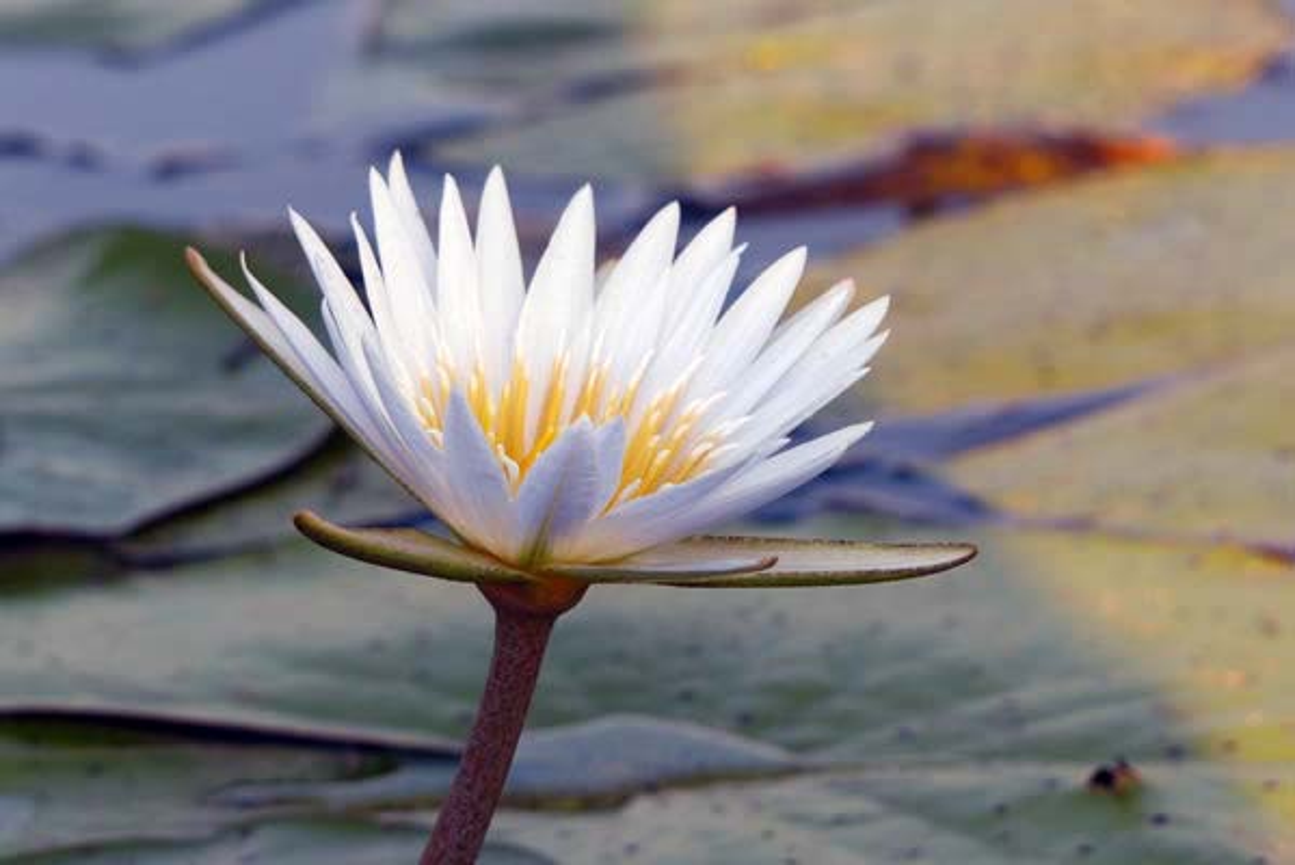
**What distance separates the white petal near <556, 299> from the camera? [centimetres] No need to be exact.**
44 cm

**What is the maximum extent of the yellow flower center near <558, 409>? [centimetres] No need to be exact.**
5 cm

